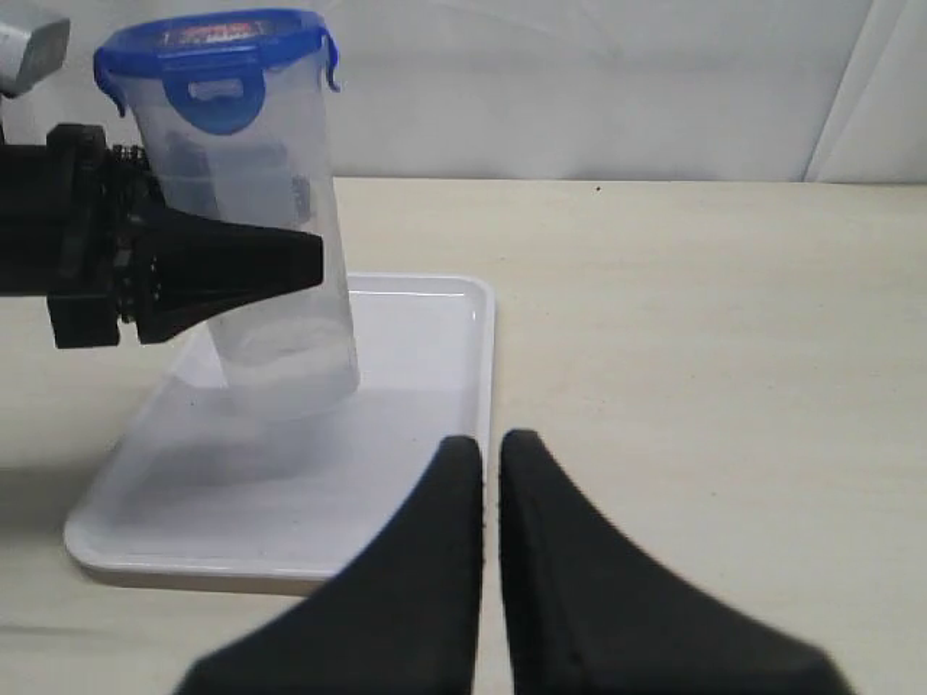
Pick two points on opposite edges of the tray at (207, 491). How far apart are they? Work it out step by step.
Real span ≈ 19.7 cm
Opposite edges: (134, 420), (489, 431)
Apparent span = √((489 - 134)² + (431 - 420)²) = 355 px
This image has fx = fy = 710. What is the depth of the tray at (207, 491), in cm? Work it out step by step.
Depth = focal length · real span / apparent span = 710 · 19.7 / 355 = 39.4 cm
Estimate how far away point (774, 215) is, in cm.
64.1
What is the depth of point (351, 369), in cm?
35.8
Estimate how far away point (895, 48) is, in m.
0.60
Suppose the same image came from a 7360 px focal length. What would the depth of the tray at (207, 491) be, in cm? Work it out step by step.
Depth = focal length · real span / apparent span = 7360 · 19.7 / 355 = 408.4 cm
